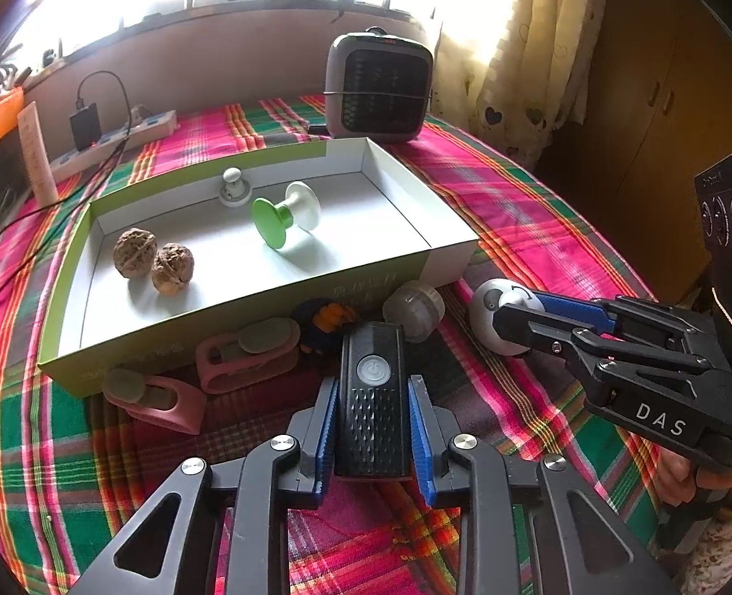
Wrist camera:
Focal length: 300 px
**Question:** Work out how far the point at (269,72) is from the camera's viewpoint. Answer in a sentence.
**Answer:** Looking through the camera, the point at (269,72) is about 440 mm away.

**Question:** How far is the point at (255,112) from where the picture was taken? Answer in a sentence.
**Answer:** The distance between the lens and the point at (255,112) is 384 mm.

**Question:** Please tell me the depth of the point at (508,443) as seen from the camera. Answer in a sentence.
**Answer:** The range from the camera to the point at (508,443) is 119 mm.

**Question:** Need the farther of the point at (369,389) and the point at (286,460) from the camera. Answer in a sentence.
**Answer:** Depth comparison of the point at (369,389) and the point at (286,460): the farther is the point at (369,389).

